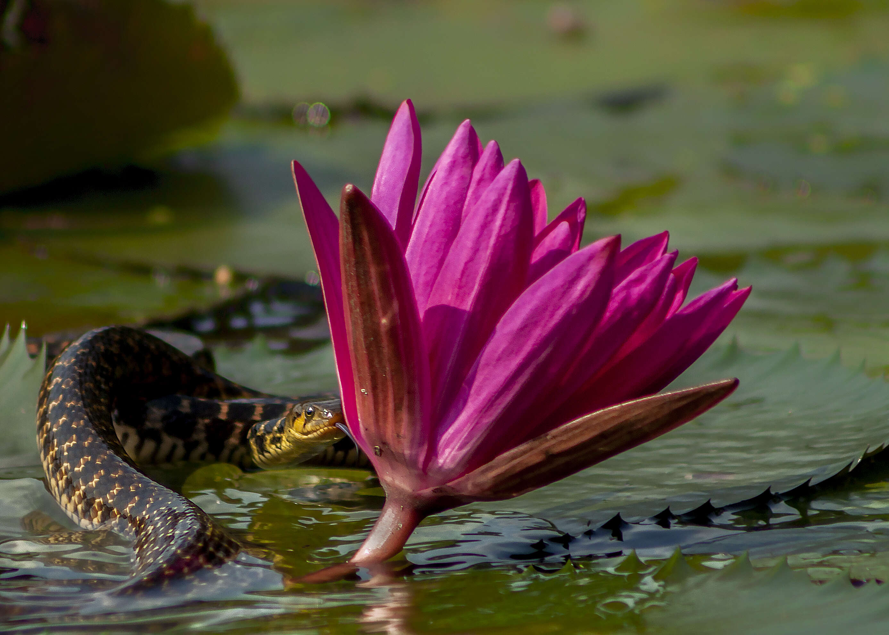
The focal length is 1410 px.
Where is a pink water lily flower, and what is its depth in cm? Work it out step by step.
Location: (496, 328)
Edge pixels: (315, 250), (692, 417)
Size in the image = sqrt((692 - 315)**2 + (417 - 250)**2) = 412 px
Physical size ~ 11.0 cm
Depth = focal length * physical size / size in the image = 1410 * 11.0 / 412 = 37.6 cm
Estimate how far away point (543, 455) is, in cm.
36.8
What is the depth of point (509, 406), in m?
0.37
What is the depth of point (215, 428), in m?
0.56
